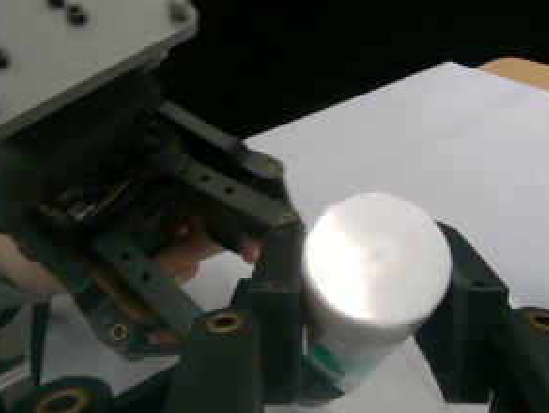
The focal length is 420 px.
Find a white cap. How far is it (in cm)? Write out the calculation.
Pixel: (376, 265)
Opposite edges: (303, 270), (449, 270)
Apparent span = 449 − 303 = 146 px
Actual span ≈ 2.7 cm
Depth = focal length × actual span / apparent span = 420 × 2.7 / 146 = 7.8 cm
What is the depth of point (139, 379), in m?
0.247
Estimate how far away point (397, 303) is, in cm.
7.5
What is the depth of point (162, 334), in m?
0.132
